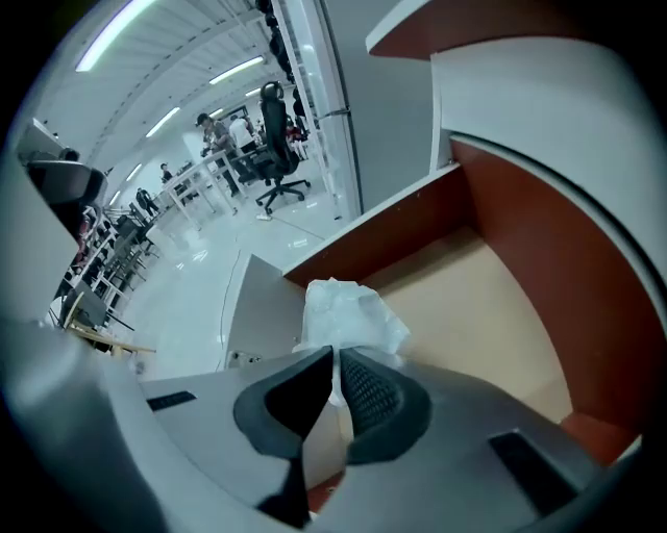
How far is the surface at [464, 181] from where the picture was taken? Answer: 14.1 centimetres.
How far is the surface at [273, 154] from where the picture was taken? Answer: 117.0 centimetres.
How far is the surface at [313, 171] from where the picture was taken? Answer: 210.6 centimetres.
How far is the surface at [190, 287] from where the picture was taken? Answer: 133.0 centimetres.
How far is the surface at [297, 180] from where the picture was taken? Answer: 200.1 centimetres.
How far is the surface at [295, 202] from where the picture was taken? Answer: 167.7 centimetres.
